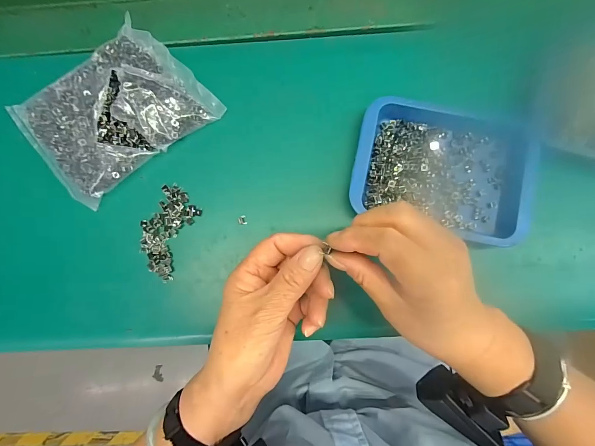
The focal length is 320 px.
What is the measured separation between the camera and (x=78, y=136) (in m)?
0.304

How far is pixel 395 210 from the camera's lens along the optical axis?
0.630 ft

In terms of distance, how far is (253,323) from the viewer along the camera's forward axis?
0.203m

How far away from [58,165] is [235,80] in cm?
19.3

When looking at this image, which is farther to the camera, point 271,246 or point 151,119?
point 151,119

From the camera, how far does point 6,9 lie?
36.1cm

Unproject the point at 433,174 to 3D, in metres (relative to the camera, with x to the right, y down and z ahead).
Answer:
(0.129, -0.045, 0.306)

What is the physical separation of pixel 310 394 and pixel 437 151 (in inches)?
11.62

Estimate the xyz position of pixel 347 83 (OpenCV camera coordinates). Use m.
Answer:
(0.055, -0.152, 0.358)

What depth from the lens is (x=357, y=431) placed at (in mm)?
250

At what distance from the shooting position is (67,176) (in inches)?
12.09

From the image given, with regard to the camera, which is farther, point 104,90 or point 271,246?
point 104,90

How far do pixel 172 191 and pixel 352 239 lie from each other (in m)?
0.199

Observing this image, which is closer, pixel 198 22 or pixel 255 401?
pixel 255 401

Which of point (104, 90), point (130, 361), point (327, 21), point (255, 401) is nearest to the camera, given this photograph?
point (255, 401)

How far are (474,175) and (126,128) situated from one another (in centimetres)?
33.5

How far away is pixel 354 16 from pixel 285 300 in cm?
29.6

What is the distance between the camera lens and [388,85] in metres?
0.360

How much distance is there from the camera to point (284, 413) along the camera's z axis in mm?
294

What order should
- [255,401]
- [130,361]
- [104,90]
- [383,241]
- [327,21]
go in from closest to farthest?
[383,241], [255,401], [104,90], [327,21], [130,361]

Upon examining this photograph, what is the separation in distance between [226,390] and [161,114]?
0.249 metres

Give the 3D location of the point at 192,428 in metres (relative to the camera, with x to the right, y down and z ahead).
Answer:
(-0.073, 0.144, 0.214)

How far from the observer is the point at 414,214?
0.190 metres
